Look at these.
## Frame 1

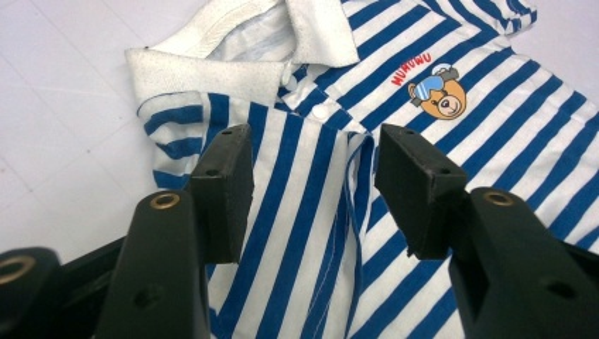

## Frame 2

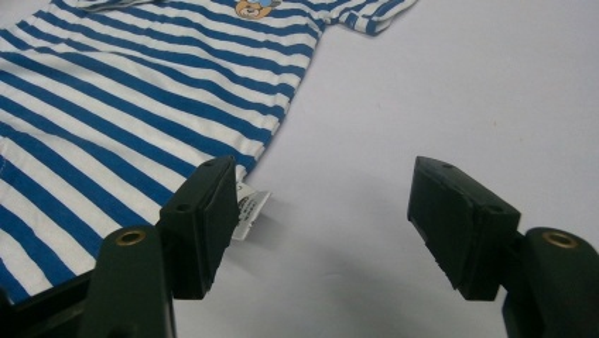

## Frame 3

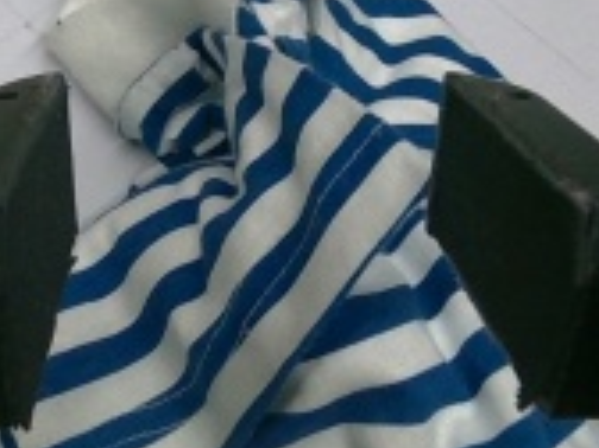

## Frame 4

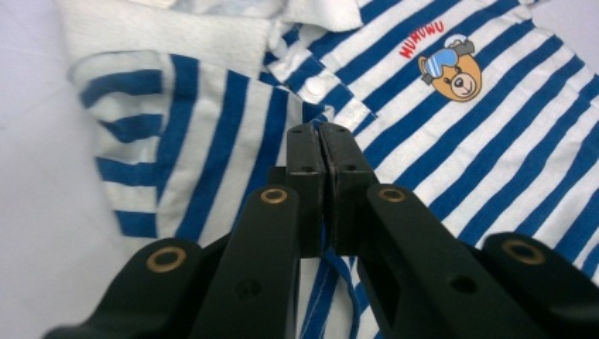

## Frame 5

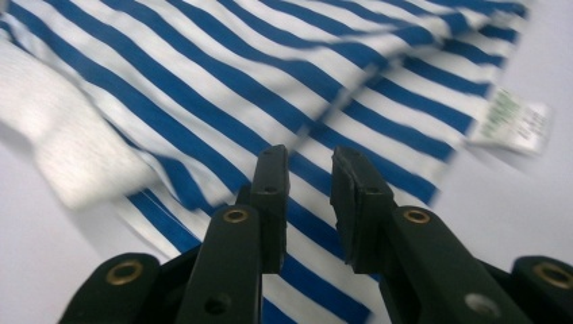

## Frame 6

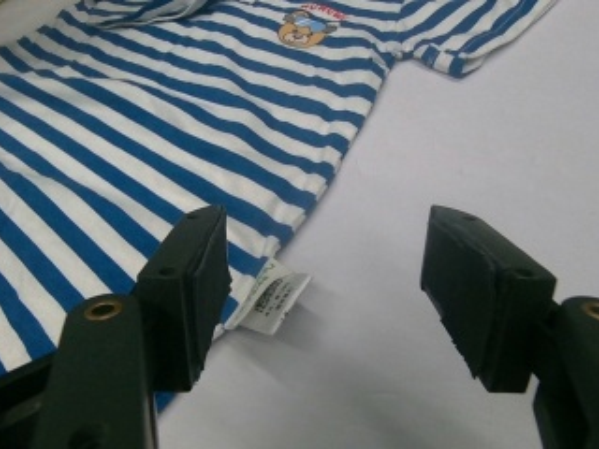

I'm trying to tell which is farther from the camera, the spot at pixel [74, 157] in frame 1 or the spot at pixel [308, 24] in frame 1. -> The spot at pixel [308, 24] in frame 1
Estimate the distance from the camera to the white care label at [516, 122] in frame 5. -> Approximately 12.9 centimeters
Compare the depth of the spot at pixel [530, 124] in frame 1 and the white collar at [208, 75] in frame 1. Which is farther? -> The spot at pixel [530, 124] in frame 1
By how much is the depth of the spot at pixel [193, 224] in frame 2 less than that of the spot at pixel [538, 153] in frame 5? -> 5.5 centimeters
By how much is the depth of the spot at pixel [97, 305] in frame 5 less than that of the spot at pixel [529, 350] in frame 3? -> 4.4 centimeters
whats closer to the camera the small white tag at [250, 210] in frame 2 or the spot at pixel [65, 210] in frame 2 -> The small white tag at [250, 210] in frame 2
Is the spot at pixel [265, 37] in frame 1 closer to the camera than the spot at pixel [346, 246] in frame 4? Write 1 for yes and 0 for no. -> 0
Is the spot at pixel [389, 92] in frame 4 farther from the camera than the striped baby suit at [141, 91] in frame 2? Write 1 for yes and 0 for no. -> 0
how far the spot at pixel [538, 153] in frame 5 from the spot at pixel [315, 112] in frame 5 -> Approximately 9.6 centimeters
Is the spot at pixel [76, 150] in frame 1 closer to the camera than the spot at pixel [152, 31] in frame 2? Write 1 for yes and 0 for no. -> 1
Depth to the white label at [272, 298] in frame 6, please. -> Approximately 13.8 centimeters
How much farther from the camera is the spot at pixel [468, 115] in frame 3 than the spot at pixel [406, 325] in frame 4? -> 4.6 centimeters
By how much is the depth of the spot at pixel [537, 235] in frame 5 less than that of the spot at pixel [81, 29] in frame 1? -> 6.2 centimeters
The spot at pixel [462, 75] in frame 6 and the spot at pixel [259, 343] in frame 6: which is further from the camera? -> The spot at pixel [462, 75] in frame 6
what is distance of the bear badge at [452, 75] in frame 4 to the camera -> Approximately 15.8 centimeters
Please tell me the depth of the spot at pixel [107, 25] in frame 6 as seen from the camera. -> Approximately 29.7 centimeters
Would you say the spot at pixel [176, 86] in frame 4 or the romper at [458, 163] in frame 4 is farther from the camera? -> The romper at [458, 163] in frame 4
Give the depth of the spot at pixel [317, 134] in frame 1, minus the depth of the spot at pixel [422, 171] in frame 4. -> 2.2 centimeters
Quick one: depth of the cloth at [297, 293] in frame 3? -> Approximately 14.9 centimeters
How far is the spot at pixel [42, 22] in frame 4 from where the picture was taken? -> Approximately 12.4 centimeters
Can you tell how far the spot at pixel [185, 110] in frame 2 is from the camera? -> Approximately 18.5 centimeters
